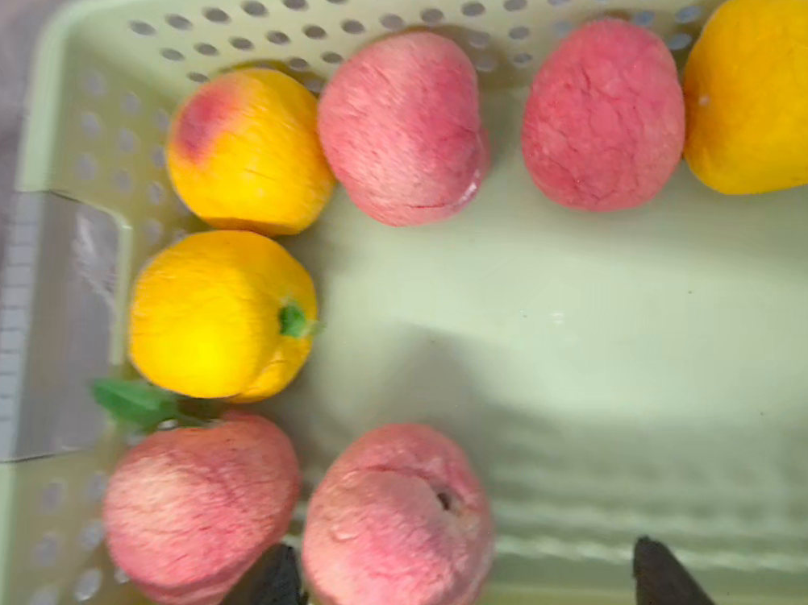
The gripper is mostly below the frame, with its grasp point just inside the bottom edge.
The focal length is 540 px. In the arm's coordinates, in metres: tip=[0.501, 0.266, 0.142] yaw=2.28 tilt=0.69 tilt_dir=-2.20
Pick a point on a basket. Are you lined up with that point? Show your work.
Basket: at (628, 312)
Where the gripper would land if lowered straight down: (524, 472)
Error right in the picture: about 0.041 m
Error up in the picture: about 0.057 m
Picture right, in the arm's axes = (cos(yaw), sin(yaw)) = (cos(2.28), sin(2.28)) = (-0.651, 0.759)
Picture up, in the arm's axes = (-sin(yaw), cos(yaw)) = (-0.759, -0.651)
Move = error right * picture right + error up * picture up = 0.041 * (-0.651, 0.759) + 0.057 * (-0.759, -0.651) = (-0.070, -0.006) m
Target = tip + move = (0.501, 0.266) + (-0.070, -0.006) = (0.431, 0.260) m
Length of the move = sqrt((-0.070)^2 + (-0.006)^2) = 0.070 m
Lined up (within 0.02 m)? 0.070 >= 0.02, so no
